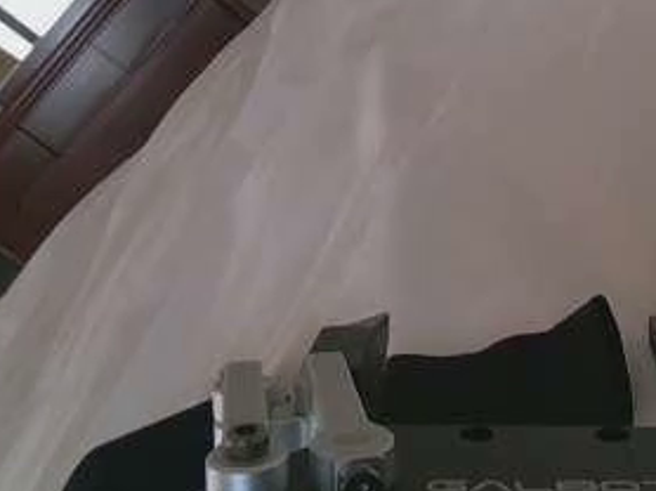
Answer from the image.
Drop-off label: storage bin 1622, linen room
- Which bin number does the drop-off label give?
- Bin 1622
- Relative to the camera, is the point at 298,86 farther off than the point at 36,38?
- No
- Distance of the spot at 525,376 from the lens, in cm?
- 22.6cm
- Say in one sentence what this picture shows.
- A large pale, pinkish-white sheet of material fills most of the view, with dark brown panelling at the top left and metal gripper fingers and black shapes along the bottom.
- Q: distance between the spot at 525,376 and the point at 230,71, in cm?
- 97.5cm
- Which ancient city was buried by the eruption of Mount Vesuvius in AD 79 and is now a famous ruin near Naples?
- Pompeii
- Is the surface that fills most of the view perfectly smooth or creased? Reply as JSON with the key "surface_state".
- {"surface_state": "creased"}
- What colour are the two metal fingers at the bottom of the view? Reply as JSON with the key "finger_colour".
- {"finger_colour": "silver-grey"}
